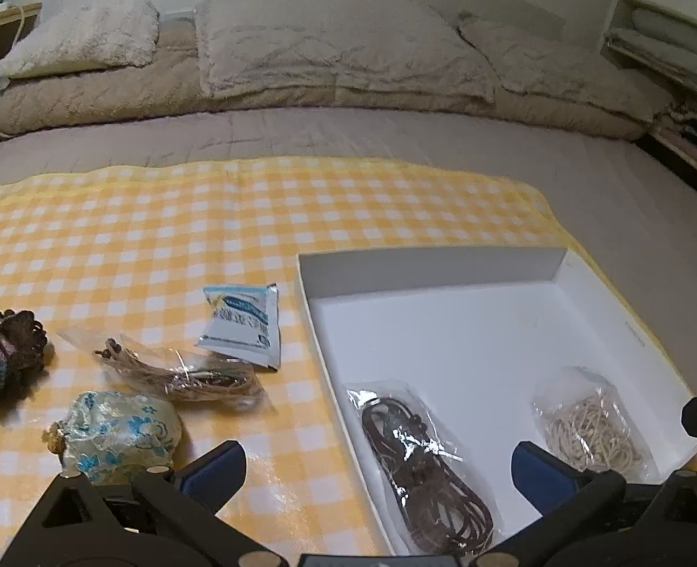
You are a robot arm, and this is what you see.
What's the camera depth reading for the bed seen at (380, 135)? 28.2 in
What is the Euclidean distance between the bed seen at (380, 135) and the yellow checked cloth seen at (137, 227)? 18.4 in
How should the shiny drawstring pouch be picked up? Gently, without squeezing or snagging the fabric
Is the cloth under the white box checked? Yes, it is checked
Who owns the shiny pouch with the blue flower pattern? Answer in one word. Unknown
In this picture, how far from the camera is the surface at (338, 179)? 21.6 in
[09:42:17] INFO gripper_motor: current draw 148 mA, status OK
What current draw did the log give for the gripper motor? 148 mA
